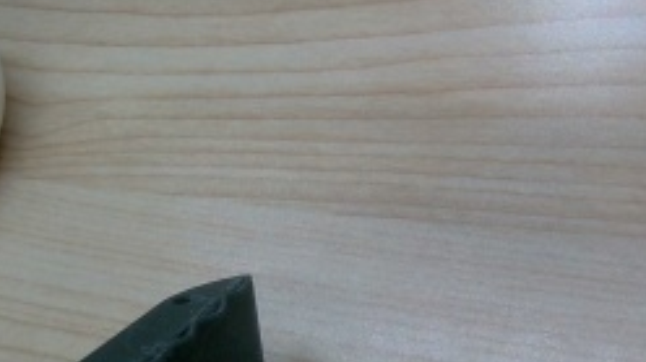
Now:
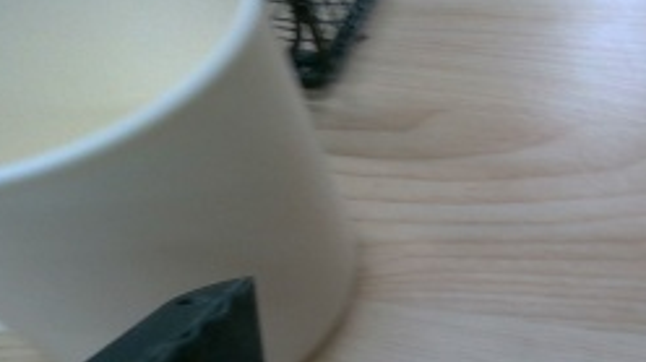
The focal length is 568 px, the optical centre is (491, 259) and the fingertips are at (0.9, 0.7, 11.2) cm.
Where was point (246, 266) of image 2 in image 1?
out of view
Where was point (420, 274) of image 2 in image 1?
[113, 142]
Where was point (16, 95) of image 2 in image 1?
out of view
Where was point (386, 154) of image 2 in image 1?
out of view
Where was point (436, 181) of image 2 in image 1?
[168, 17]
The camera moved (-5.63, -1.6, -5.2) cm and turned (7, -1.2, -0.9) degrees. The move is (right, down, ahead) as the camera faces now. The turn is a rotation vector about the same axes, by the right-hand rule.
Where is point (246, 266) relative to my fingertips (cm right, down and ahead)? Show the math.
Same point in image 1: out of view, so can't triangulate
Depth by eye ≈ 11.9 cm
Right of the camera = (x − centre x) × depth / focal length = (246 − 491) × 11.9 / 568 = -5.1 cm
Down from the camera = (y − centre y) × depth / focal length = (266 − 259) × 11.9 / 568 = 0.1 cm
From the fingertips = (right, down, depth) − fingertips = (-5.1, 0.1, 11.9) − (0.9, 0.7, 11.2) = (-6.0, -0.6, 0.7) cm
Would the fingertips close on that exact spot? no
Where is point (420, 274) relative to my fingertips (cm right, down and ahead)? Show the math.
Same point in image 1: (113, 142)
Lens distortion: small
Corrected for the turn = (113, 142) rotated by (-7, 1.2, 0.9) degrees = (138, 208)
Parallax in x = 138 − 420 = -282 px
Pixels from centre = 138 − 491 = -353 px
Depth = (focal length × move right − pixels from centre × move ahead) / parallax = (568 × (-5.63) − (-353) × (-5.2)) / (-282) = (-3197.84 − 1835.6) / (-282) = -5033.44 / (-282) = 17.8 cm
Right of the camera = (x − centre x) × depth / focal length = (420 − 491) × 17.8 / 568 = -2.2 cm
Down from the camera = (y − centre y) × depth / focal length = (274 − 259) × 17.8 / 568 = 0.5 cm
From the fingertips = (right, down, depth) − fingertips = (-2.2, 0.5, 17.8) − (0.9, 0.7, 11.2) = (-3.1, -0.2, 6.6) cm
Would the fingertips close on that exact spot? no
